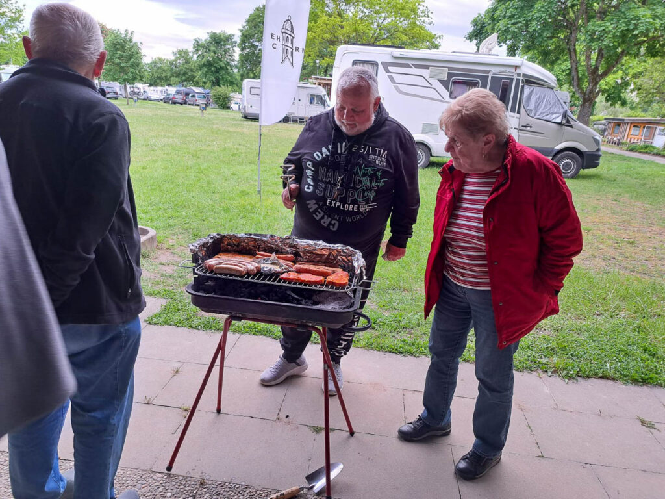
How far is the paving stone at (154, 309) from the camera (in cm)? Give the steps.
Endpoints: (151, 296), (144, 322)
Actual span: about 23.6 cm
Span in the image = sqrt((151 - 144)^2 + (322 - 296)^2) = 27 px
Focal length: about 450 px
Depth = focal length * actual span / span in the image = 450 * 23.6 / 27 = 393.3 cm
